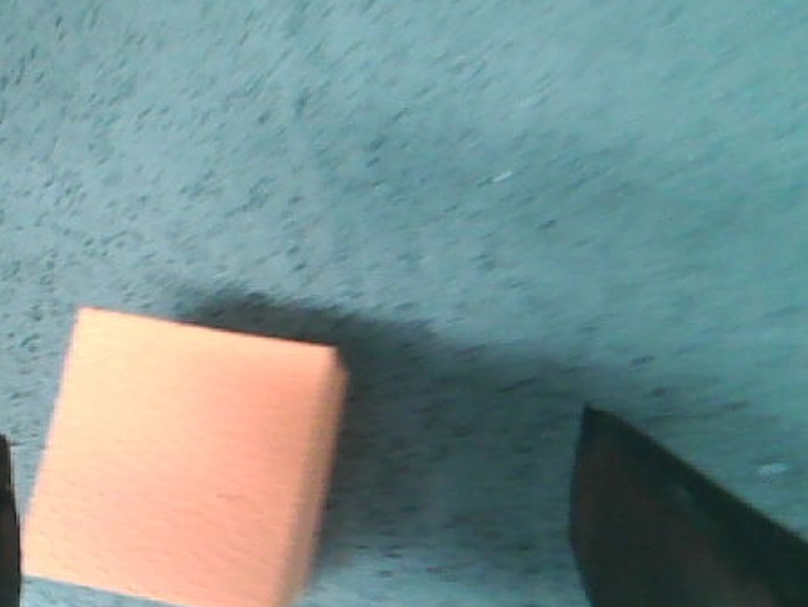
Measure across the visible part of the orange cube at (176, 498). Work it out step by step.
Real size ≈ 5.8 cm
Opposite edges: (157, 598), (211, 329)
Apparent size = sqrt((211 - 157)^2 + (598 - 329)^2) = 274 px
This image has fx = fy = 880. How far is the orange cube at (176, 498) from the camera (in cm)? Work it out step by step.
Depth = focal length * real size / apparent size = 880 * 5.8 / 274 = 18.6 cm
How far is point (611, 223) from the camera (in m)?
0.257
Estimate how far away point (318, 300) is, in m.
0.261
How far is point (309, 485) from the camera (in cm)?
20.2
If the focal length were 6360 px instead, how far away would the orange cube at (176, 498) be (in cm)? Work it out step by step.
Depth = focal length * real size / apparent size = 6360 * 5.8 / 274 = 134.6 cm
